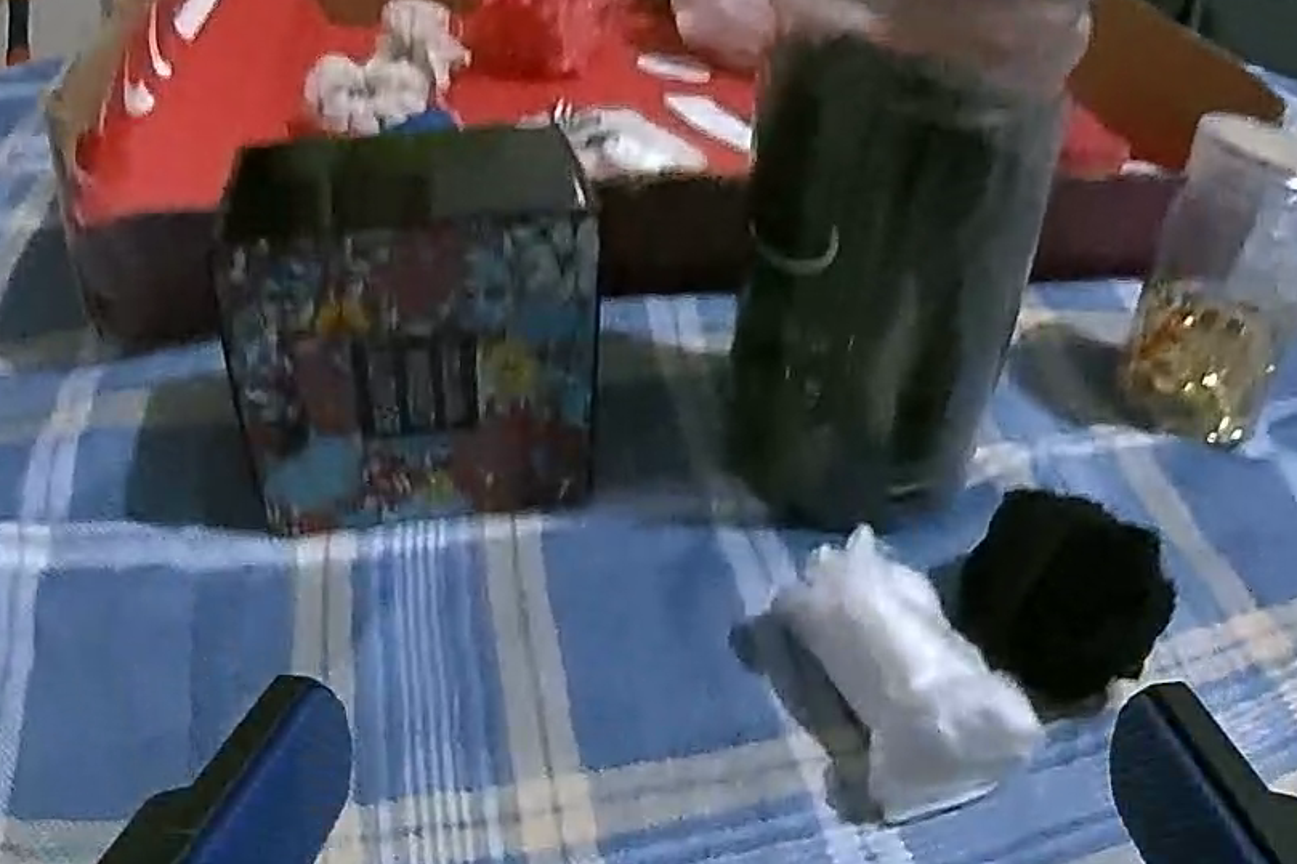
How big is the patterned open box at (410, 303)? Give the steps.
Actual size: about 7.6 cm
Endpoints: (394, 130), (431, 516)
Size in pixels = sqrt((431 - 394)^2 + (516 - 130)^2) = 388 px
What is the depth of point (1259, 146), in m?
0.210
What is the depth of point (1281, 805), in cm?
7.9
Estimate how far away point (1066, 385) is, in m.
0.255
